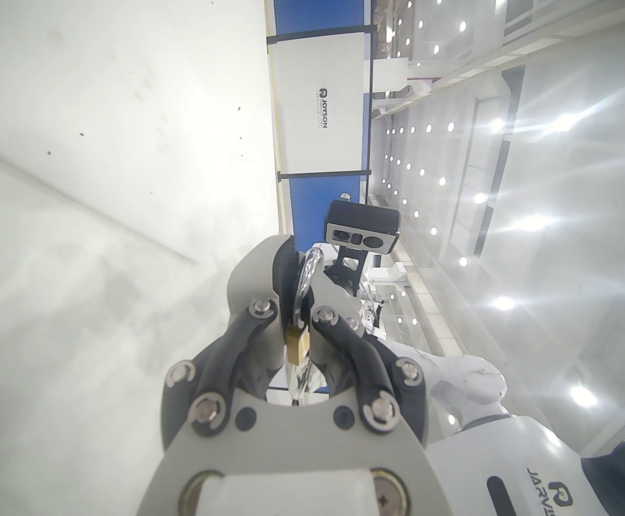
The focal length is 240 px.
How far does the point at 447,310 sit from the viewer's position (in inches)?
218.44

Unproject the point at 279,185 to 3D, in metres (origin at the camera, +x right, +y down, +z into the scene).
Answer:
(-0.344, -1.021, 3.306)

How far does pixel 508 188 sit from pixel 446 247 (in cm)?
190.9

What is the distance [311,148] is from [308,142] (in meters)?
0.085

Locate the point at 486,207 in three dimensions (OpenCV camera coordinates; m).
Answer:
(3.534, -0.959, 4.381)

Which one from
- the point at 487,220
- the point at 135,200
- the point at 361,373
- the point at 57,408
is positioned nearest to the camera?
the point at 361,373

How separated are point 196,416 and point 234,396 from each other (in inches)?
0.41

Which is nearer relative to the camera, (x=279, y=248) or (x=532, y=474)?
(x=279, y=248)

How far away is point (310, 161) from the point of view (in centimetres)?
301.3

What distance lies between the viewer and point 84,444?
144mm

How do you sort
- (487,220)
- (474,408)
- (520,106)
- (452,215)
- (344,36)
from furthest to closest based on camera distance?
1. (452,215)
2. (487,220)
3. (520,106)
4. (344,36)
5. (474,408)

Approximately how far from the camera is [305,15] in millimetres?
2267

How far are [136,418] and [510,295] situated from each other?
17.773ft

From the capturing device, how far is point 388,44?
5.112 meters

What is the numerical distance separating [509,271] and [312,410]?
5361 mm

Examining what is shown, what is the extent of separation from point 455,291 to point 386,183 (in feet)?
12.015

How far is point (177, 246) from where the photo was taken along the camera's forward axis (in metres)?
0.241

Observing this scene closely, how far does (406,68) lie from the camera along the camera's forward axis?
4465mm

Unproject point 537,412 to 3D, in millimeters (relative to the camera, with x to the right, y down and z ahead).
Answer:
(3849, 2544, 3461)

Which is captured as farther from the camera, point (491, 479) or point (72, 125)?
point (491, 479)

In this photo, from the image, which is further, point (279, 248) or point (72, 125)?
point (72, 125)

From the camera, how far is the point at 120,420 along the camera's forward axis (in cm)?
17.6

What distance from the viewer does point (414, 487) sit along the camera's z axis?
4.6 centimetres
